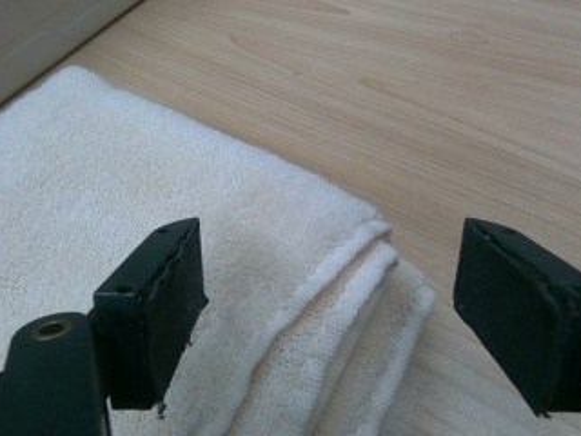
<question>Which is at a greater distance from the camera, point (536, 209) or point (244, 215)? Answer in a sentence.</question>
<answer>Of point (536, 209) and point (244, 215), the one sitting further away is point (536, 209).</answer>
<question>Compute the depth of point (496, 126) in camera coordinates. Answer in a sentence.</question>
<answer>Point (496, 126) appears at a camera distance of 0.183 m.</answer>
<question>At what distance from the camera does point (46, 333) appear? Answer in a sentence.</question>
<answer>Along the camera's viewing axis, point (46, 333) is 0.063 m out.</answer>
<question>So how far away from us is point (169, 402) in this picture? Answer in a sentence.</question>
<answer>Point (169, 402) is at a depth of 0.096 m.</answer>
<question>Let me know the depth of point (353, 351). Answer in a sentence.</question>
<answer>Point (353, 351) sits 0.111 m from the camera.</answer>
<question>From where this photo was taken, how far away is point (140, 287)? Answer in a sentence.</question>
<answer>Point (140, 287) lies at roughly 0.065 m from the camera.</answer>
